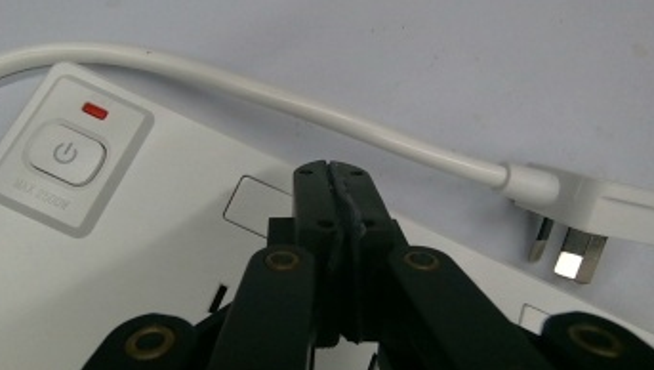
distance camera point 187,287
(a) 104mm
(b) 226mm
(a) 104mm

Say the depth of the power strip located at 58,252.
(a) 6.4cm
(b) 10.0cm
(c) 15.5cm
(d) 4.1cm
(b) 10.0cm

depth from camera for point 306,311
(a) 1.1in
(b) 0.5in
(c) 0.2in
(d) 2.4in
(d) 2.4in

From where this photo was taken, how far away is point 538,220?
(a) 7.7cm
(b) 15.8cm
(b) 15.8cm

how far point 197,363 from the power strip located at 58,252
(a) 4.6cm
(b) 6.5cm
(b) 6.5cm

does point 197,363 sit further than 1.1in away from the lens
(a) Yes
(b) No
(a) Yes

